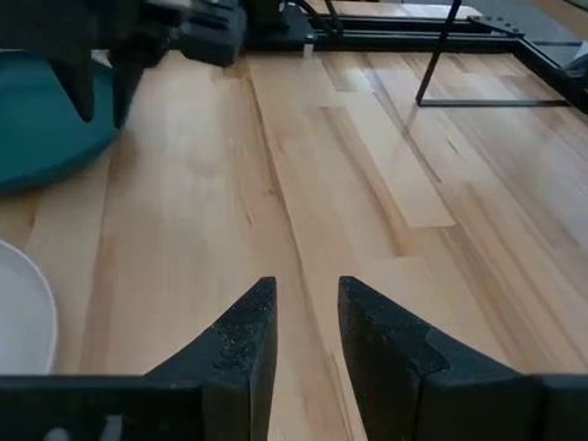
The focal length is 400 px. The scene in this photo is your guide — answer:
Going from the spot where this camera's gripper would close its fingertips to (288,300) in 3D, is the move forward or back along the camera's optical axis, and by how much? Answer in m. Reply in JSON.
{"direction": "forward", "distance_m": 0.146}

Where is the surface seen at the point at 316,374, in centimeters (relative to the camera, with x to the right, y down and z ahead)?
(1.3, 8.7, 22.5)

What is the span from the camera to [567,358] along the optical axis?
9.98 inches

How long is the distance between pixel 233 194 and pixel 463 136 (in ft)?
0.83

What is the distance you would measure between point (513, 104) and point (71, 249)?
1.600 ft

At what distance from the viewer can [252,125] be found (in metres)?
0.39

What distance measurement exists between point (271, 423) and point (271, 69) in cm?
38.9

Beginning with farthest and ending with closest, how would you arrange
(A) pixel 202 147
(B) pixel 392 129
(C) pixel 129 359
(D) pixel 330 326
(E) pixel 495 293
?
(B) pixel 392 129, (A) pixel 202 147, (E) pixel 495 293, (D) pixel 330 326, (C) pixel 129 359

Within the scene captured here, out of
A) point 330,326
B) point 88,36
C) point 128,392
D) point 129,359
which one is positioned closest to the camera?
point 128,392

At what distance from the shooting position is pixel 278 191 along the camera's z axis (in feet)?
1.07

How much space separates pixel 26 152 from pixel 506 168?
428 mm

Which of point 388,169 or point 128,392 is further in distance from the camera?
point 388,169

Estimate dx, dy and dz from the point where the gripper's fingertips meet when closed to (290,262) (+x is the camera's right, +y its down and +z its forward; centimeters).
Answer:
(-0.8, 1.0, 16.8)

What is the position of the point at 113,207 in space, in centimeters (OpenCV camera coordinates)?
(-13.5, -1.0, 29.1)

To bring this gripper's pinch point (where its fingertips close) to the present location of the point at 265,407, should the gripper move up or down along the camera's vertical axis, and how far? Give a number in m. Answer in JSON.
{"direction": "down", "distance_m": 0.018}

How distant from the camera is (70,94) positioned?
272mm

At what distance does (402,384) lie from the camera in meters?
0.07

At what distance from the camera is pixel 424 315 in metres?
0.26

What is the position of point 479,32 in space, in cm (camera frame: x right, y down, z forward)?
(26.8, -27.2, 58.7)

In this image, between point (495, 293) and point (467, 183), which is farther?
point (467, 183)

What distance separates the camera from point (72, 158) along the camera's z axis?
0.918 ft

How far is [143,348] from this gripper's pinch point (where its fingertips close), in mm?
154

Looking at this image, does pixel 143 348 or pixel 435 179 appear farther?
pixel 435 179

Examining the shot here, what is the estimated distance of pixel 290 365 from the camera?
0.23m

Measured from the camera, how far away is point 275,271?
10.64 inches

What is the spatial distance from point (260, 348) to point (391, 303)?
0.04 meters
